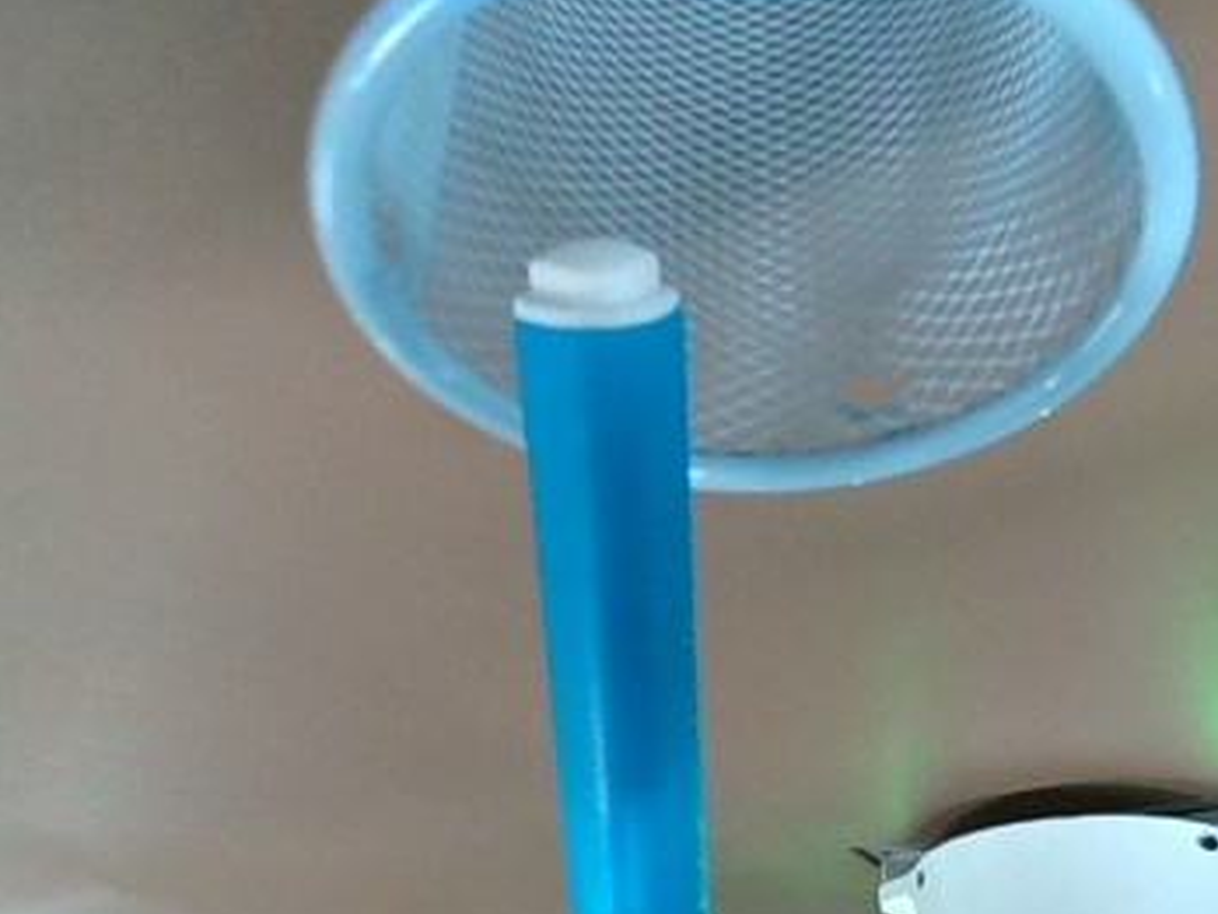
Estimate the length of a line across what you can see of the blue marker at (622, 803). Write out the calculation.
True size ~ 1.4 cm
Edge pixels: (561, 807), (701, 800)
Size in pixels = sqrt((701 - 561)**2 + (807 - 800)**2) = 140 px
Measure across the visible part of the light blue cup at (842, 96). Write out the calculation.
True size ~ 7.8 cm
Edge pixels: (323, 96), (1181, 96)
Size in pixels = 1181 - 323 = 858 px
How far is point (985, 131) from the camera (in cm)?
17.6
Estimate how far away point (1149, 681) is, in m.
0.45
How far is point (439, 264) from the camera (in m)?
0.16
